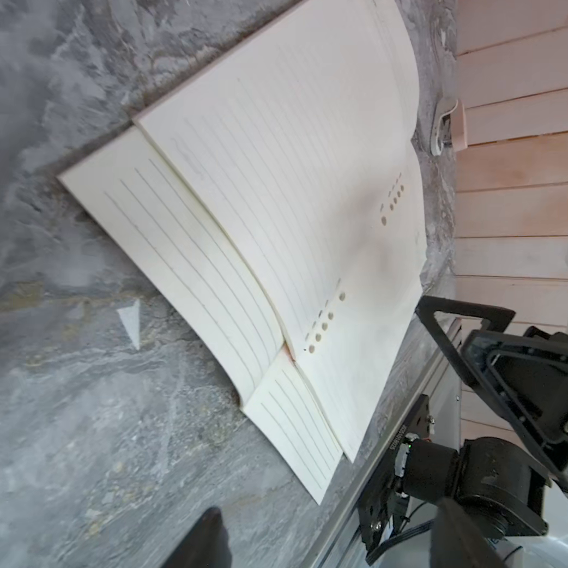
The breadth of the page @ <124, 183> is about 3.9 cm.
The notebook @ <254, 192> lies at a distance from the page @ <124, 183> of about 6.6 cm.
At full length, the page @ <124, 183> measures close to 12.4 cm.
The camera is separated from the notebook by 19.2 cm.
